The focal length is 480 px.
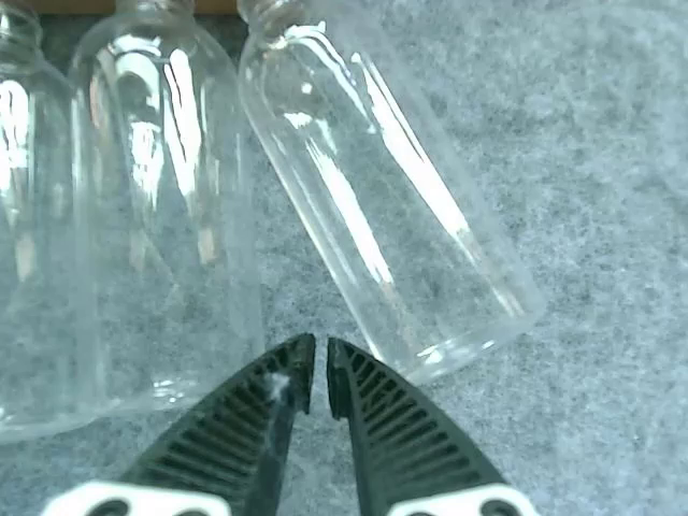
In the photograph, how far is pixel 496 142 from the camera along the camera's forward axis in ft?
0.480

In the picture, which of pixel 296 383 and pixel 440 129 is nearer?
pixel 296 383

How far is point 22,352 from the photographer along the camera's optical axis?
0.440 ft

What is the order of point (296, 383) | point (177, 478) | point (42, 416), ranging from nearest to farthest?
point (177, 478) → point (296, 383) → point (42, 416)

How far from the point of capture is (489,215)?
14.3 cm

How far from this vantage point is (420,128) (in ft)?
0.480

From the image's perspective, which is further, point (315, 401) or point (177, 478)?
point (315, 401)

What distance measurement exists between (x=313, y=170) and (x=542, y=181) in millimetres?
68

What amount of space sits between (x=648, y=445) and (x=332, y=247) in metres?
0.104

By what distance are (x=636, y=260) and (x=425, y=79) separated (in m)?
0.083

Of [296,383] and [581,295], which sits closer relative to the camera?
[296,383]

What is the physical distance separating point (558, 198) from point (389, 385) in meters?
0.079

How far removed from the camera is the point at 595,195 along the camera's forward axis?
144mm

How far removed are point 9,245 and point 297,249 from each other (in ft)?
0.269

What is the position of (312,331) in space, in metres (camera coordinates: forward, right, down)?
(0.137, -0.012, 0.021)

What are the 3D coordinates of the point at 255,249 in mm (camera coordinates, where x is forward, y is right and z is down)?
(140, -29, -3)

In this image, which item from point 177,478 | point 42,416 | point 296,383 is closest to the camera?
point 177,478

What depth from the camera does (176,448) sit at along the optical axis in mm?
85

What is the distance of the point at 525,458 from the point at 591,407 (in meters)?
0.024

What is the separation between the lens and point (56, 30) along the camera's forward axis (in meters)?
0.148

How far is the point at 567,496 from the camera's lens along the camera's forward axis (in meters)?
0.132

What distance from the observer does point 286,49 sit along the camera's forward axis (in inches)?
5.86

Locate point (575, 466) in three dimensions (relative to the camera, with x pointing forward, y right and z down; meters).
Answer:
(0.134, 0.060, 0.057)
